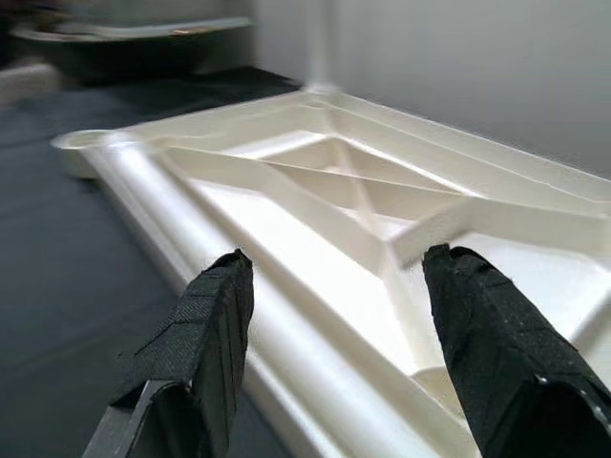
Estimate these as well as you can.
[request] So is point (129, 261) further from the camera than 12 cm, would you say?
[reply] Yep.
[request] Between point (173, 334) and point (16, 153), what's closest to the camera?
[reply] I'd say point (173, 334).
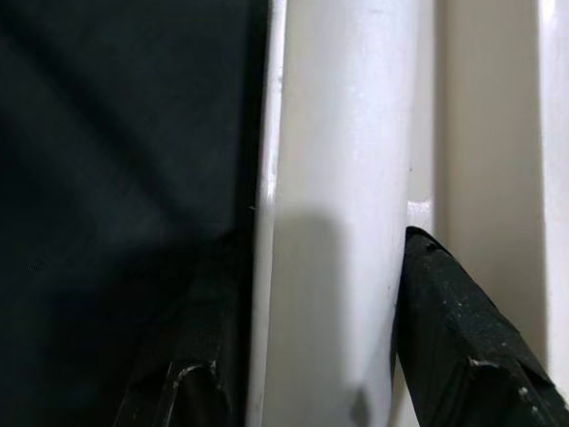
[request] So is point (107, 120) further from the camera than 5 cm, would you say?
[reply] Yep.
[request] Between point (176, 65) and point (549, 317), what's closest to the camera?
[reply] I'd say point (549, 317).
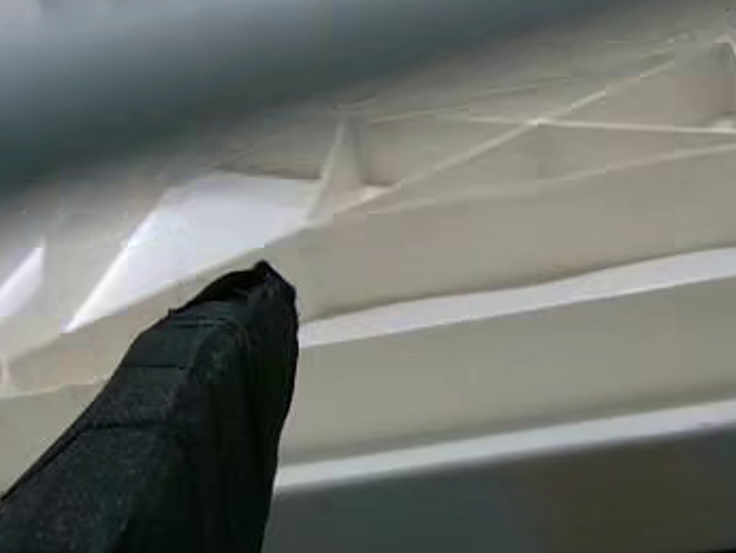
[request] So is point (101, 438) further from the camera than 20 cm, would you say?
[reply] Nope.
